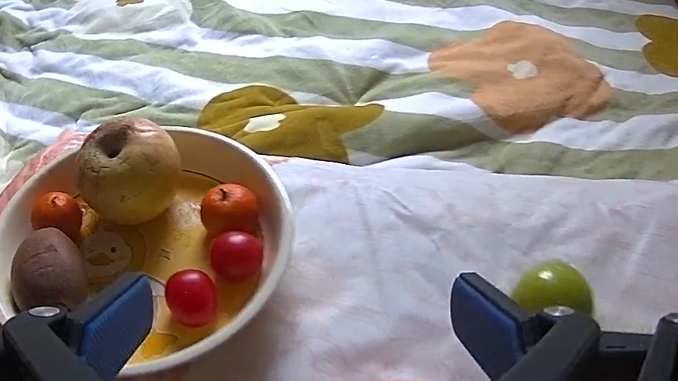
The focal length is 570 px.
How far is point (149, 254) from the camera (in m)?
0.36
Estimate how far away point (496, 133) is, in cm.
73.7
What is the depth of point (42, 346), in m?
0.08
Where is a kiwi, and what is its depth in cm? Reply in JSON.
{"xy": [49, 270], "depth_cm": 30.7}
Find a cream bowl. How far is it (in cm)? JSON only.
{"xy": [280, 243], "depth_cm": 32.9}
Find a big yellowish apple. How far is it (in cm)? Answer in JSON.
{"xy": [130, 171], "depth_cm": 34.1}
